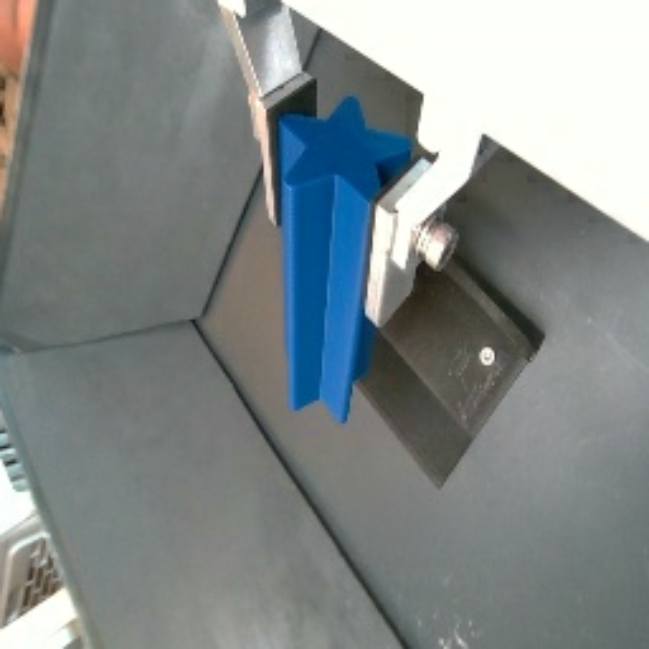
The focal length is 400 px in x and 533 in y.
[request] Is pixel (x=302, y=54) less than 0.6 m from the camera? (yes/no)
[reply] yes
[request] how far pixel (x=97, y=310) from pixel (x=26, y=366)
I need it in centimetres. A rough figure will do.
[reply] Straight line: 10 cm.
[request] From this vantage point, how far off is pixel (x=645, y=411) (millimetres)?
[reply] About 249 mm.
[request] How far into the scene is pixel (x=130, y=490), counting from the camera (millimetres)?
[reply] It's 395 mm away.
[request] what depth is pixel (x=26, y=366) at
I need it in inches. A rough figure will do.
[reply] Roughly 18 in from the viewpoint.
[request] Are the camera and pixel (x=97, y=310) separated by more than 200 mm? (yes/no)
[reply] yes
